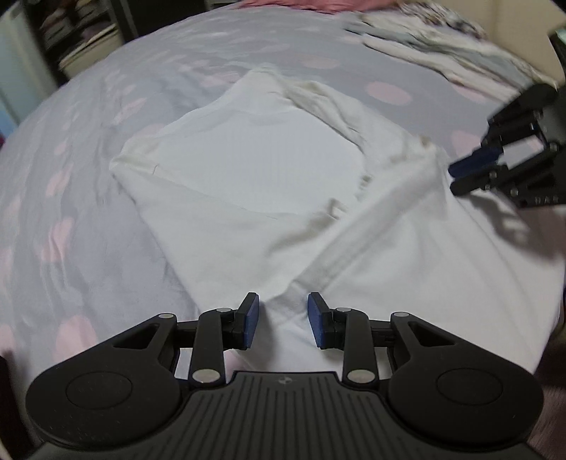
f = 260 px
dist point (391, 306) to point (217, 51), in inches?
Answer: Straight line: 29.7in.
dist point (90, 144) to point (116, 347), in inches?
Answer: Straight line: 21.4in.
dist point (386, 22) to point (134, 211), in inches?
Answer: Straight line: 33.4in.
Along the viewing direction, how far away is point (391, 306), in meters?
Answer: I'd estimate 0.156m.
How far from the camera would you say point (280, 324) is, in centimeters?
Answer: Depth: 15.5cm.
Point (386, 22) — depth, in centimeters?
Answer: Roughly 56.8cm.
